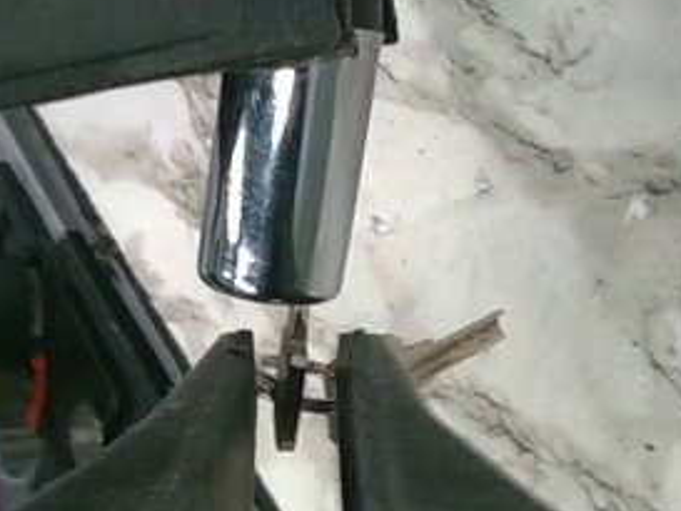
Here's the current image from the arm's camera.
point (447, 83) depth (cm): 30
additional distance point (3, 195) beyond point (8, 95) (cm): 41
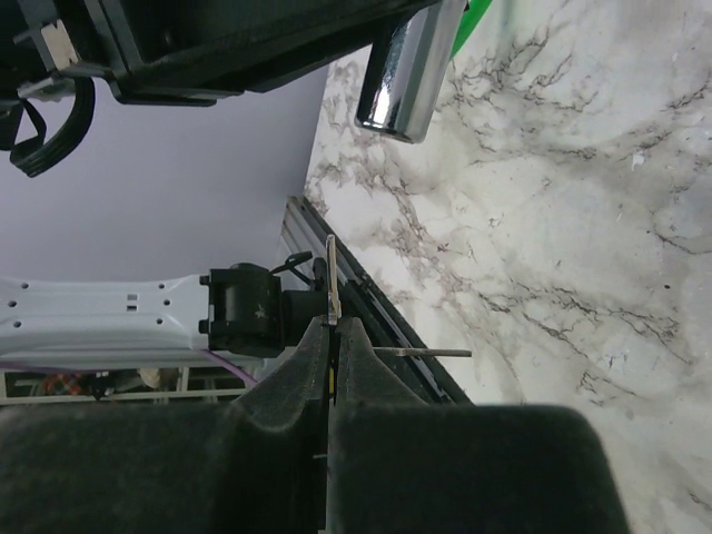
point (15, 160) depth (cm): 16
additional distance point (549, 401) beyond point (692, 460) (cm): 6
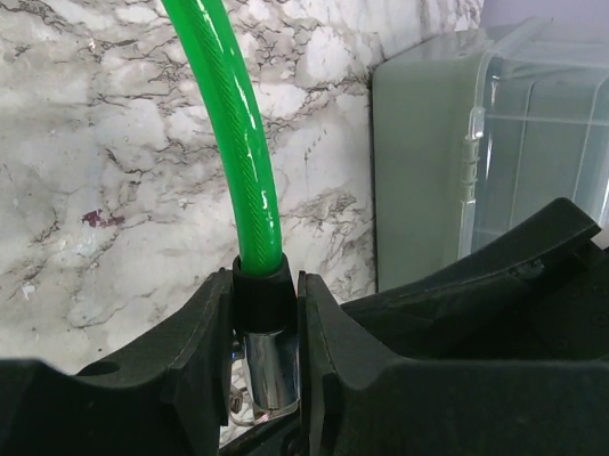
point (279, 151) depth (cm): 35
